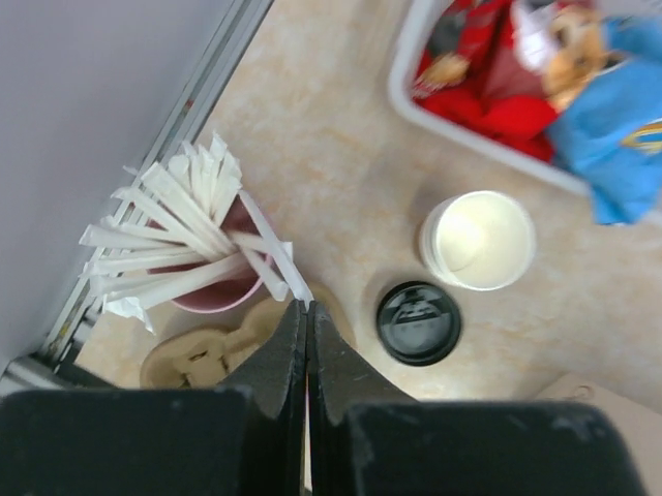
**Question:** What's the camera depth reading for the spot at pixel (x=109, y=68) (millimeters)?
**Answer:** 396 mm

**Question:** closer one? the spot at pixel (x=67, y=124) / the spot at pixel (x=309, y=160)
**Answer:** the spot at pixel (x=67, y=124)

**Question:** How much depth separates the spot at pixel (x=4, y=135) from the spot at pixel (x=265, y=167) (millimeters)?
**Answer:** 195 mm

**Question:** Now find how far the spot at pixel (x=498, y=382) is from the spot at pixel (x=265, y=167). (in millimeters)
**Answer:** 371 mm

